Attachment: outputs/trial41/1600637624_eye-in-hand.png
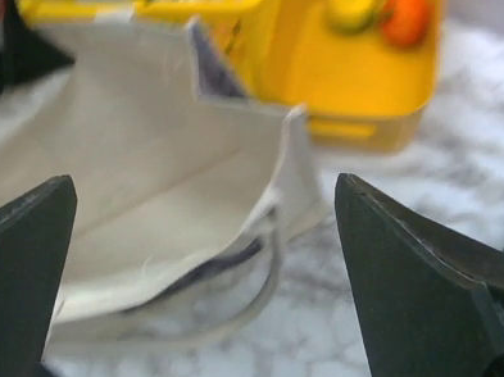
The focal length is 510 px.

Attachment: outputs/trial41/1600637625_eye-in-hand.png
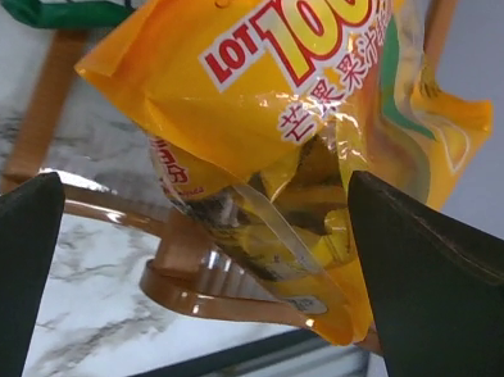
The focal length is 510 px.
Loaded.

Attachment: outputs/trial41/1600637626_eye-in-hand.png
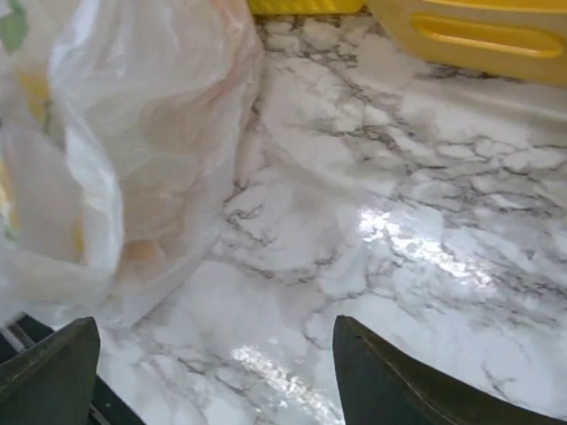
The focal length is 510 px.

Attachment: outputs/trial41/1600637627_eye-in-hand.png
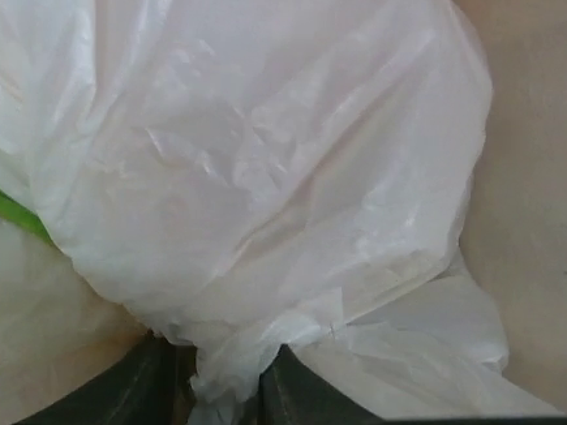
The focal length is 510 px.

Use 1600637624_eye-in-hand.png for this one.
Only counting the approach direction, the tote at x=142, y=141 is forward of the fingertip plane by 10.3 in.
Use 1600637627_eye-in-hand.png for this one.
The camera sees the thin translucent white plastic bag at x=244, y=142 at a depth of 4.7 in.
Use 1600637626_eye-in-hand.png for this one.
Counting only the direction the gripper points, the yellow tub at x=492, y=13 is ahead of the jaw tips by 6.8 in.
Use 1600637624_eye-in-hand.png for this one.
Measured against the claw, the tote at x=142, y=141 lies left.
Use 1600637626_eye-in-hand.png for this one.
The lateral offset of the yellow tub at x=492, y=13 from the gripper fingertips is 5.3 in right.
